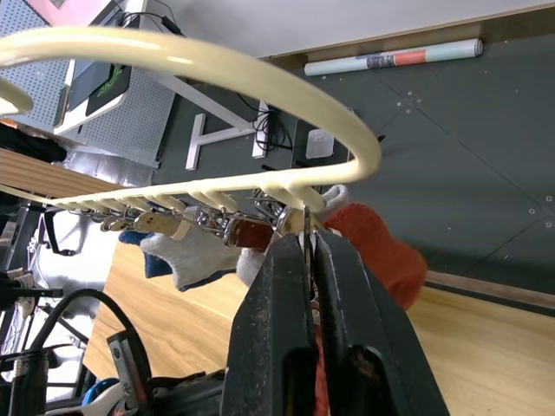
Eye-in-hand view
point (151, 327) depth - 53.5 centimetres
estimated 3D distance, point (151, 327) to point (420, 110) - 97.9 centimetres
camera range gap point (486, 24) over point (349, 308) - 90.1 centimetres
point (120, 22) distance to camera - 104.5 centimetres
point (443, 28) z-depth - 101.9 centimetres
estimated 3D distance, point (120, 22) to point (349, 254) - 123.7 centimetres
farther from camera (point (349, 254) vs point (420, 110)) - Point (420, 110)
